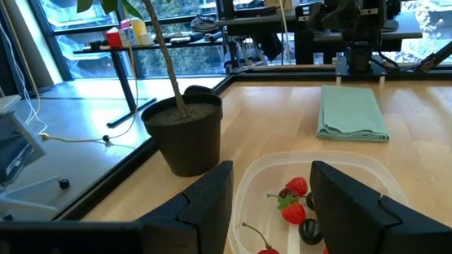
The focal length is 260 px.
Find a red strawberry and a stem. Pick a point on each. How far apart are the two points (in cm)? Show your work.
Red strawberry: at (293, 212), depth ≈ 28.7 cm
Stem: at (181, 107), depth ≈ 38.7 cm
Difference in the image plane ≈ 19.3 cm
Depth difference = 38.7 - 28.7 = 10.0 cm
Total distance = sqrt(difference in the image plane^2 + depth difference^2) = sqrt(19.3^2 + 10.0^2) = 21.7 cm
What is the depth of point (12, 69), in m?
2.976
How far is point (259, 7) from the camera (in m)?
1.152
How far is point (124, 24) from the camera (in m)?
2.008
